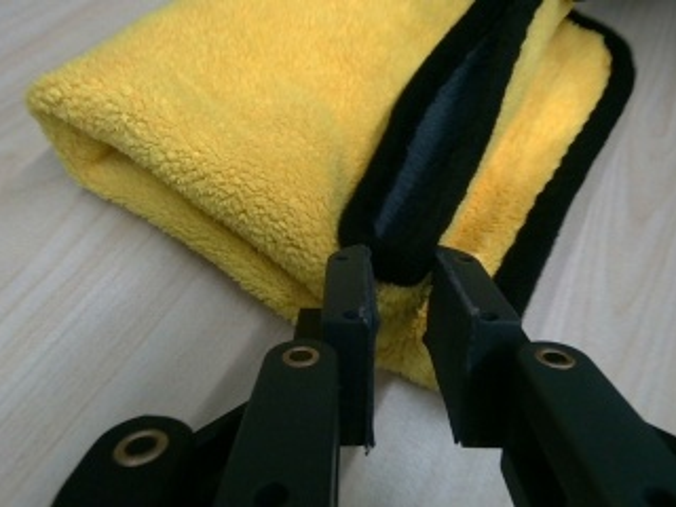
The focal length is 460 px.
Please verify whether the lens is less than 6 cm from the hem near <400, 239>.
no
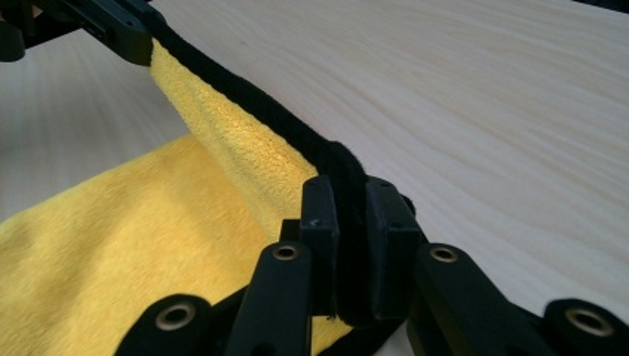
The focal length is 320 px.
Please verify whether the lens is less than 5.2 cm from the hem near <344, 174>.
no
